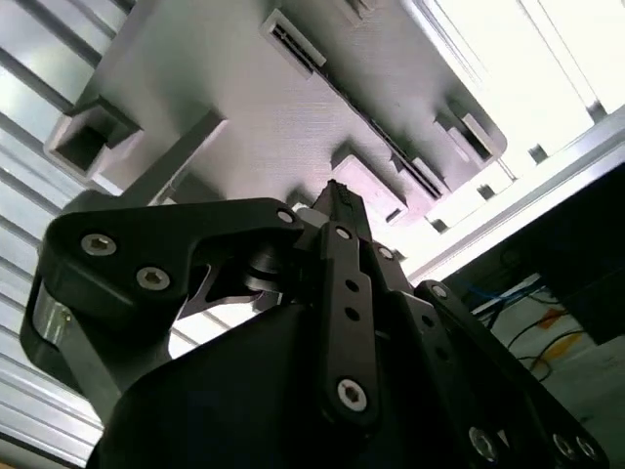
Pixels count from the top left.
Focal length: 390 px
The surface at x=456, y=411 further away than the surface at x=581, y=344?
Answer: no
From where this photo was taken, how far away is the surface at x=554, y=154? Tell me briefly.
Answer: 25.0 centimetres, roughly.
how far the surface at x=229, y=344 from the surface at x=554, y=154
Tell me briefly.
Answer: Estimated: 25.8 centimetres.
Please determine how far apart the surface at x=581, y=344 and the surface at x=486, y=319 are. Tell me briefly.
Answer: Approximately 40.9 centimetres.
Camera distance of the surface at x=229, y=344? Answer in a sentence.
Answer: I'd estimate 7.3 centimetres.
Give me the range from the camera to the surface at x=375, y=418. Answer in a sentence.
Answer: It's about 6.4 centimetres away.
What's the range from the camera to the surface at x=105, y=207? Answer in a sentence.
Answer: The surface at x=105, y=207 sits about 12.5 centimetres away.
i need the depth for the surface at x=486, y=319
Answer in a sentence.
Answer: It's 117.6 centimetres away.
